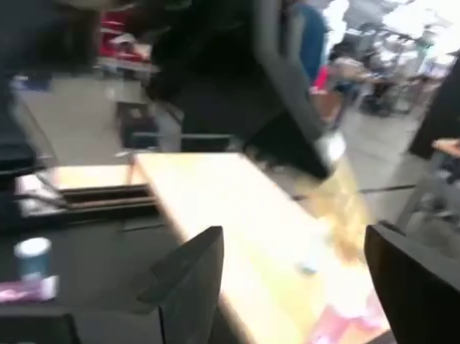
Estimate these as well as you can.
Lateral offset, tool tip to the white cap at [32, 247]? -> 28.9 cm to the left.
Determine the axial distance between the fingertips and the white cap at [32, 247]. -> 23.9 cm.
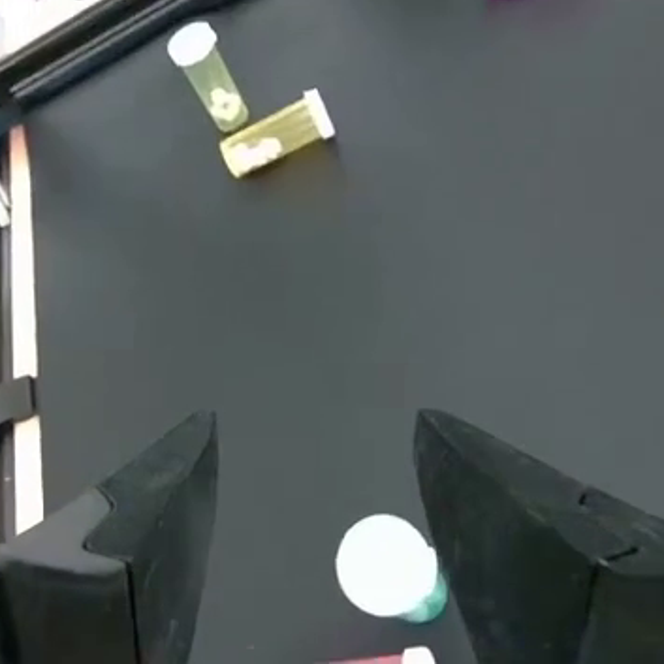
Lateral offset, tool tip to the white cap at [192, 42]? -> 4.7 cm to the left.
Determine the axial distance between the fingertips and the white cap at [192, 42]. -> 28.4 cm.
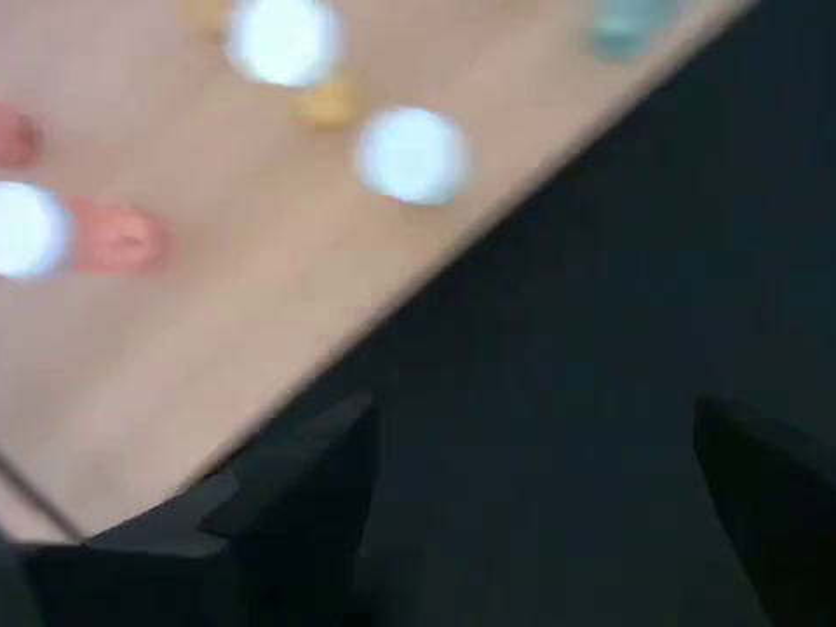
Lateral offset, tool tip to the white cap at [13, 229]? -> 13.8 cm to the left.
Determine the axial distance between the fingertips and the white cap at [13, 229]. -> 5.2 cm.
